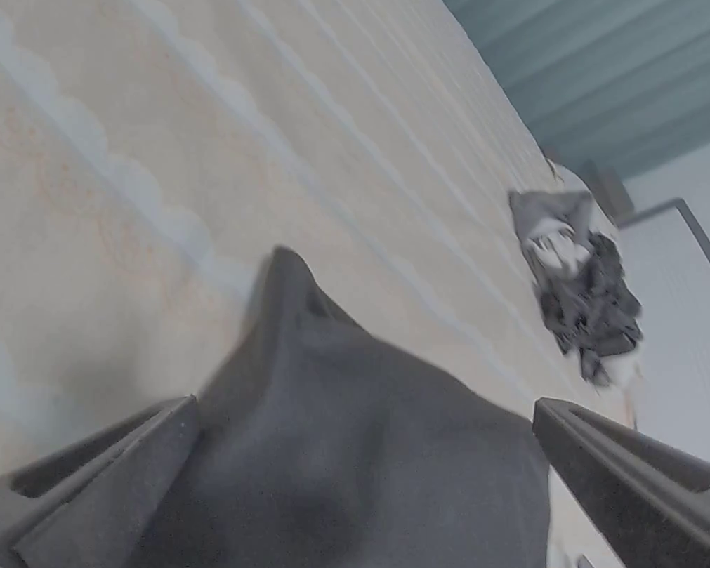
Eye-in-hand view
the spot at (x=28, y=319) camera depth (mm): 83
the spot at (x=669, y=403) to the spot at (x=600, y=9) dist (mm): 1400
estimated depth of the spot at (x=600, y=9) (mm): 976
